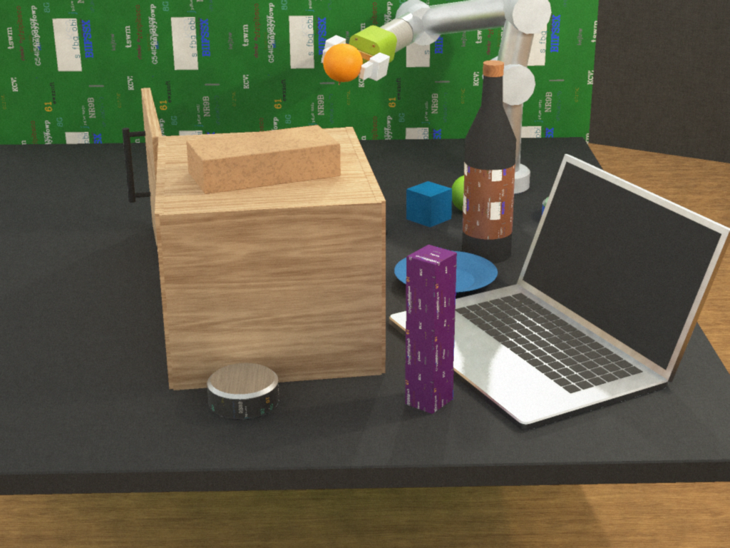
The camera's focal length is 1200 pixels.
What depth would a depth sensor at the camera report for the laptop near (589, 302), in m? 1.61 m.
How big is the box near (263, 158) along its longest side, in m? 0.19 m.
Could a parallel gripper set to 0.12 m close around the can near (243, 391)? Yep.
